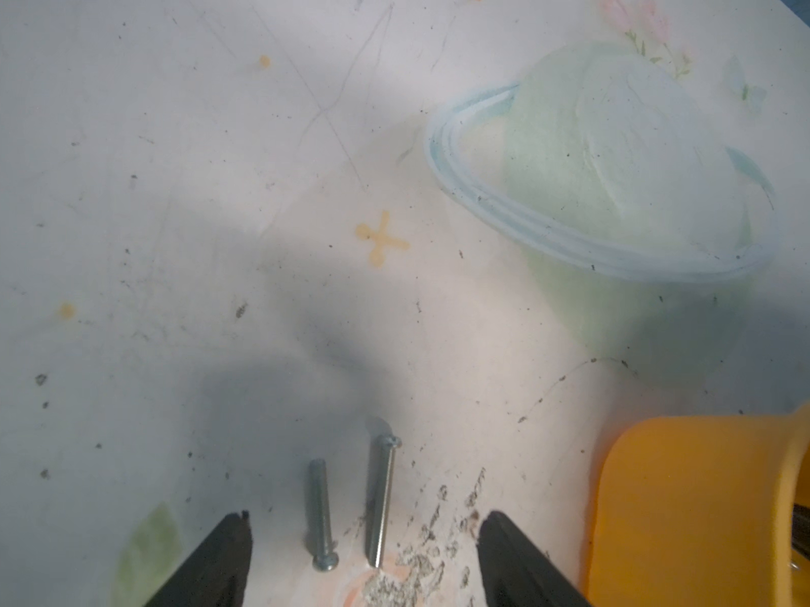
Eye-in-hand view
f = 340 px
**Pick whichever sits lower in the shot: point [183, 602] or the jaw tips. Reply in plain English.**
In the shot, point [183, 602] appears lower than the jaw tips.

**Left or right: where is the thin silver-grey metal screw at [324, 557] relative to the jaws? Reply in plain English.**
Going by the photo, left.

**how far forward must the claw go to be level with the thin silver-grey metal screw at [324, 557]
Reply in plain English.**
Still 1 cm.

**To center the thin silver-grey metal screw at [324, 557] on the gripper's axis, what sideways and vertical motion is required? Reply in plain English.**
The gripper should go 1 cm left and 3 cm down.

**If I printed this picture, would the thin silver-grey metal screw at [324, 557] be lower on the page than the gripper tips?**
Yes.

